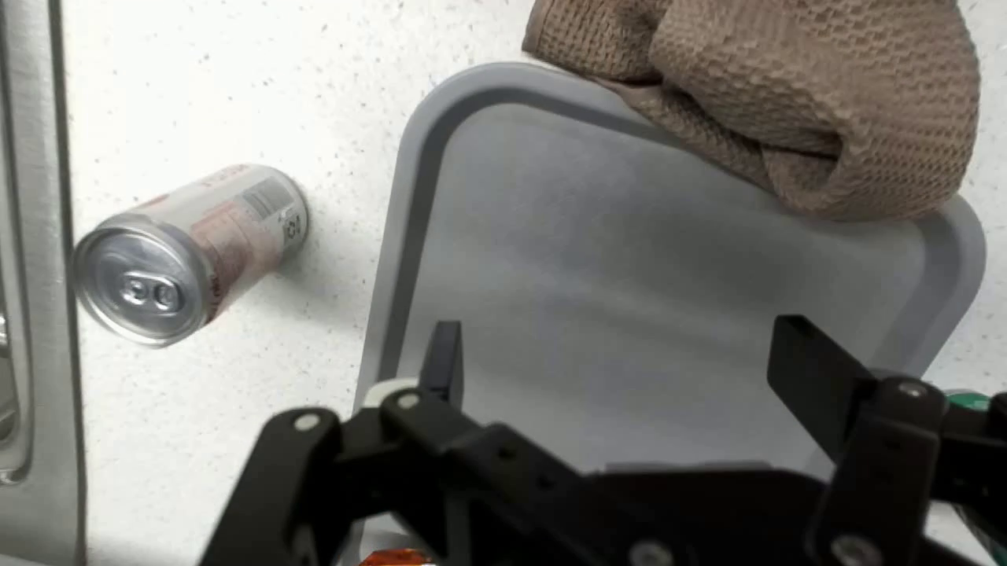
By my estimate, the silver can at (228, 227) is 10 inches from the camera.
By my estimate, the brown towel at (826, 103) is 8 inches from the camera.
The width across the silver can at (228, 227) works out to 2 inches.
